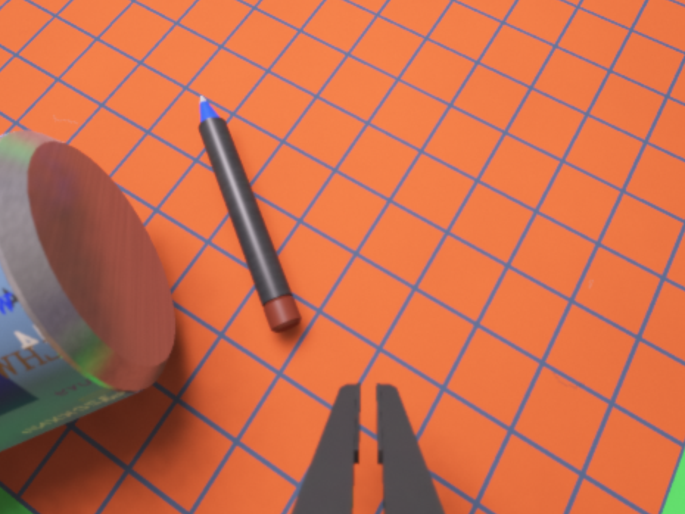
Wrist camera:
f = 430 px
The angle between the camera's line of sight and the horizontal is 74 degrees.
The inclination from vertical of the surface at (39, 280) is 39 degrees.
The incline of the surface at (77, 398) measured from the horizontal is 73 degrees.
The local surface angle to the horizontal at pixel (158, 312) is 90 degrees.
